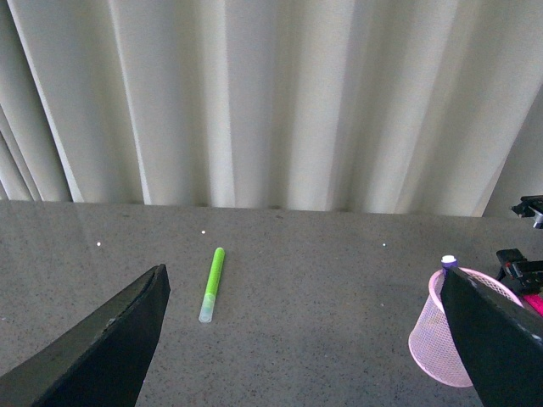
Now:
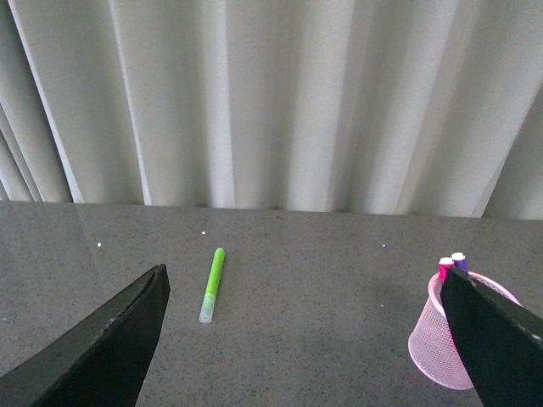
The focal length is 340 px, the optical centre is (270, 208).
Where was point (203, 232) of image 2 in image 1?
[202, 232]
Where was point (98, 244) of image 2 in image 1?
[98, 243]
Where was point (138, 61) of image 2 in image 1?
[138, 60]
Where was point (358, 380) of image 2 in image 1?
[358, 379]
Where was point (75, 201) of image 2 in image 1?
[75, 200]
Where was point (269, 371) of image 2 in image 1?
[269, 371]
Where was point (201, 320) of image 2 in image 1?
[201, 319]
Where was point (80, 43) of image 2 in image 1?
[79, 42]
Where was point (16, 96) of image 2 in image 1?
[15, 95]
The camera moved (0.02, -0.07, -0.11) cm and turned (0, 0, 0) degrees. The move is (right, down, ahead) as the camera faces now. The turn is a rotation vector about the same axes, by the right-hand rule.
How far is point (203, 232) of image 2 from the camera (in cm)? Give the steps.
Same point in image 1: (202, 232)
Lens distortion: small
Without the rotation = (202, 232) rotated by (0, 0, 0) degrees = (202, 232)
Disparity in x = 202 − 203 = -1 px, too small to triangulate
Depth by eye ≈ 58.8 cm
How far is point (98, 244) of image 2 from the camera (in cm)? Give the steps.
Same point in image 1: (98, 243)
Lens distortion: small
Without the rotation = (98, 243) rotated by (0, 0, 0) degrees = (98, 243)
Disparity in y = 243 − 244 = -1 px, too small to triangulate
Depth by eye ≈ 54.7 cm
